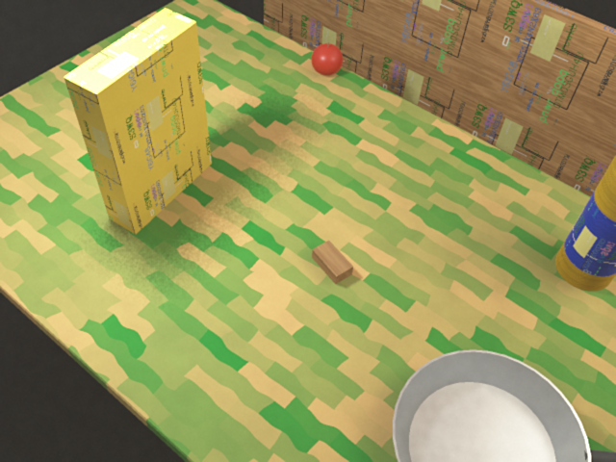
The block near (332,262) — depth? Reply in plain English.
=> I'd say 0.955 m.
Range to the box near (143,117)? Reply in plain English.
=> Somewhere near 0.879 m.
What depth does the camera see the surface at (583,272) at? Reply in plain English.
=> About 0.941 m from the camera.
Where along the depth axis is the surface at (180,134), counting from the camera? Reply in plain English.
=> Maybe 0.975 m.
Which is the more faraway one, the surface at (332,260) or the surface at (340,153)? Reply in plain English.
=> The surface at (340,153) is further.
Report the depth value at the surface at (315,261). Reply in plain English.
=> It's 0.980 m away.
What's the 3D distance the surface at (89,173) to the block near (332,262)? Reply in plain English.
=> The distance is about 0.450 m.
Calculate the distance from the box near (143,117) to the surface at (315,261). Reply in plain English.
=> Close to 0.330 m.
